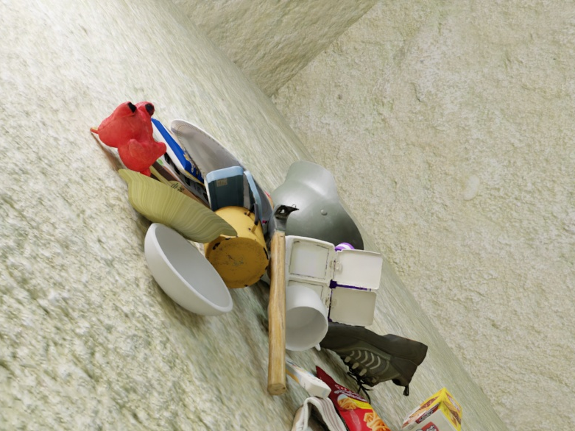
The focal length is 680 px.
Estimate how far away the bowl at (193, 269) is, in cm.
87.4
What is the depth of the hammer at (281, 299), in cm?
101.1
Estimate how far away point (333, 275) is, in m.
1.13
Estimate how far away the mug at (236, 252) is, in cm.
105.1
